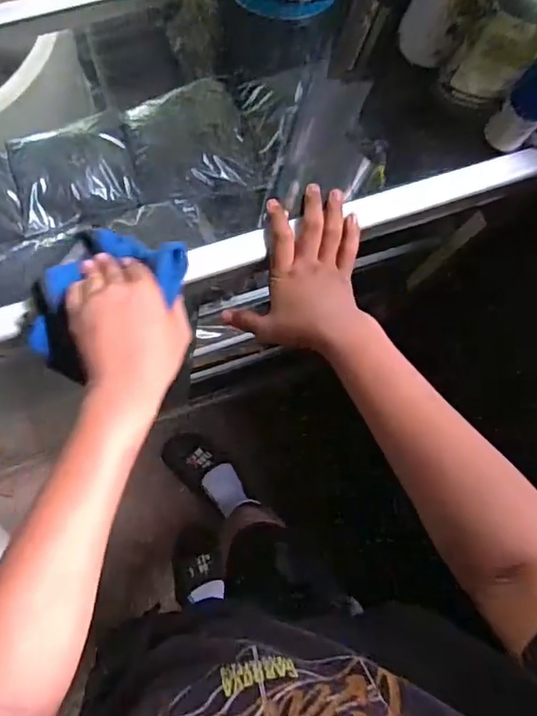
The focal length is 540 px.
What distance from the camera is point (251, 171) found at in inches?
30.90

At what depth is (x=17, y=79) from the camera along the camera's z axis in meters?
0.80

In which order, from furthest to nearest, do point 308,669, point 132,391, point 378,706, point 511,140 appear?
point 511,140
point 132,391
point 308,669
point 378,706

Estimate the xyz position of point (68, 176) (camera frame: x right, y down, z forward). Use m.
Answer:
(-0.284, -0.254, 0.730)

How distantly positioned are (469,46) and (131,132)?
45.4 centimetres

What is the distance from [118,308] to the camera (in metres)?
0.42

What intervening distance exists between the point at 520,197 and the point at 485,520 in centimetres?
50.8

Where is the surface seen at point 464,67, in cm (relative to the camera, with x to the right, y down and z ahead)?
(19.0, -29.0, 57.2)

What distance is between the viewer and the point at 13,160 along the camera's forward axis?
730mm

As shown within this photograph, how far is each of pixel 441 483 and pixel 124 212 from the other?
1.856 ft

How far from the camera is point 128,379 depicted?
41.9cm

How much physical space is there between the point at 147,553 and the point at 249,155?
100.6 centimetres

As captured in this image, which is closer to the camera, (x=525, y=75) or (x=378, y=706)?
(x=378, y=706)

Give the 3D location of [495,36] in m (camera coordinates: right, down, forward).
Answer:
(0.204, -0.297, 0.532)

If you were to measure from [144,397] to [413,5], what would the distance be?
0.50 metres

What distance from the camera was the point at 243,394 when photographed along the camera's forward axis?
55.08 inches

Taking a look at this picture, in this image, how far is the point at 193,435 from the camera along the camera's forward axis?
1.41 meters

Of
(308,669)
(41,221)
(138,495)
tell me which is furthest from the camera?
(138,495)

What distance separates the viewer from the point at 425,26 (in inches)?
23.48

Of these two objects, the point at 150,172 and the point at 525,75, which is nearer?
the point at 525,75

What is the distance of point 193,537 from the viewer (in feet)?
4.56

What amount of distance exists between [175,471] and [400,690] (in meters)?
1.14
